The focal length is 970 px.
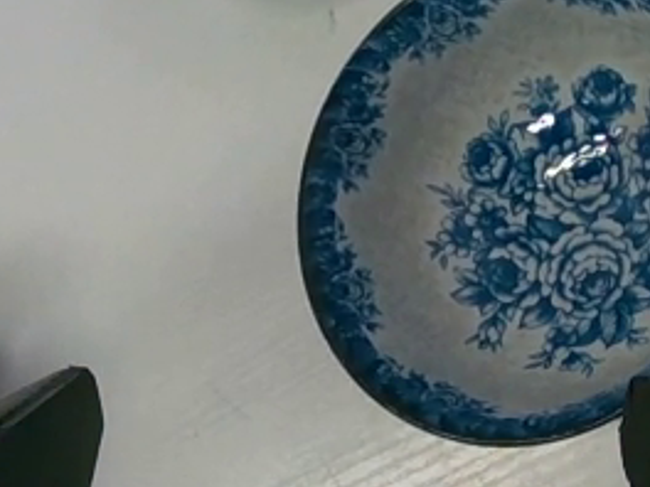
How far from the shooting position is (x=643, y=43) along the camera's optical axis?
0.23 m

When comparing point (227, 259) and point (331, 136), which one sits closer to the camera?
point (331, 136)

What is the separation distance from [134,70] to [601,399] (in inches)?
10.50

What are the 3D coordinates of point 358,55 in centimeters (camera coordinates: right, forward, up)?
(0.9, 25.4, 4.9)

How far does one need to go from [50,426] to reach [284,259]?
22.5 cm

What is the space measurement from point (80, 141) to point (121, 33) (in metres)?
0.05

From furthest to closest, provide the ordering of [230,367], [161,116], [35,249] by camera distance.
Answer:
[35,249]
[161,116]
[230,367]

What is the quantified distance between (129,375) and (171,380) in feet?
0.07

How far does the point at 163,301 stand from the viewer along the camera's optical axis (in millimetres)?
381

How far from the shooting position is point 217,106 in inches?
15.03

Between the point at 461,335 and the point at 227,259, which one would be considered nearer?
the point at 461,335

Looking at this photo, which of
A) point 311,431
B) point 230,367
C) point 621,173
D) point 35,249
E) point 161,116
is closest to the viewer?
point 621,173

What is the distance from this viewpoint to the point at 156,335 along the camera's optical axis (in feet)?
1.25

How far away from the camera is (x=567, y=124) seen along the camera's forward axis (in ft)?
0.86

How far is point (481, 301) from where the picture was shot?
0.876 ft

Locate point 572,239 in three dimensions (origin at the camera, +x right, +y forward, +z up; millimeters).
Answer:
(68, 262, 1)

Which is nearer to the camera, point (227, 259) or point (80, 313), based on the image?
point (227, 259)

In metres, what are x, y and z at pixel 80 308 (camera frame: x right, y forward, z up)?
(-0.100, 0.404, -0.027)

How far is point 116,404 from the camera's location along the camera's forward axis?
38.5 cm

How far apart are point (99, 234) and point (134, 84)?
64mm

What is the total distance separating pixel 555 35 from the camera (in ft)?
0.82

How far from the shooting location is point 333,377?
0.34m

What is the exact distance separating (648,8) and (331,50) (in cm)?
15.6
